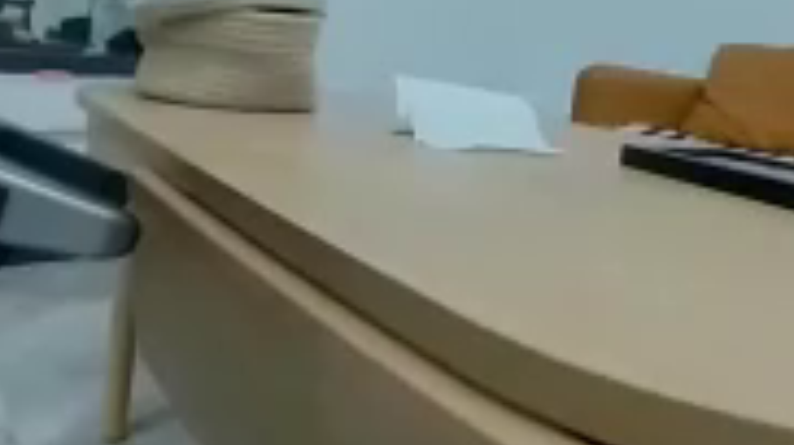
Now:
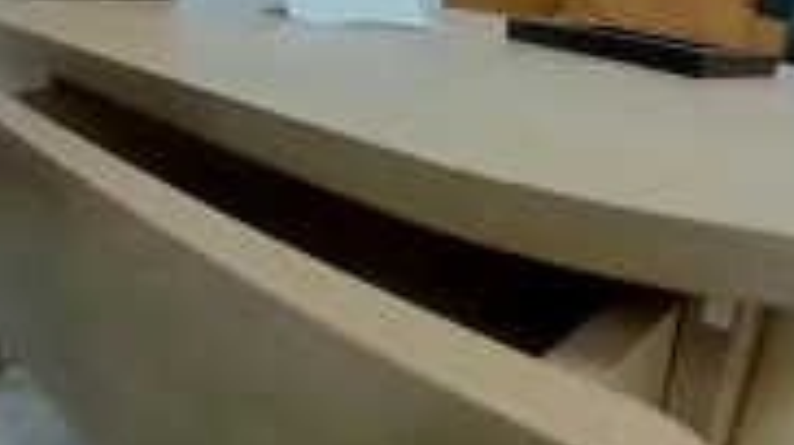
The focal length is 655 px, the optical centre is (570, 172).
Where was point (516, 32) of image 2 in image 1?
[630, 160]
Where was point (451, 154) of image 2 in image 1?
[526, 325]
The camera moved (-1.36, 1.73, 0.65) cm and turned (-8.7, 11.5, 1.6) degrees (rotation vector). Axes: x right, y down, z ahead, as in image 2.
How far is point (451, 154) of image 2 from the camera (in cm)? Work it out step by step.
Match in image 1: (526, 325)
Lens distortion: small
Corrected for the turn = (526, 325) rotated by (8.7, -11.5, -1.6) degrees = (396, 229)
Shift in y = 229 − 154 = 75 px
Pixels from centre = 229 − 172 = 57 px
Depth = (focal length × move down − pixels from centre × move ahead) / shift = (655 × 1.73 − 57 × 0.65) / 75 = (1133.15 − 37.05) / 75 = 1096.1 / 75 = 14.6 cm
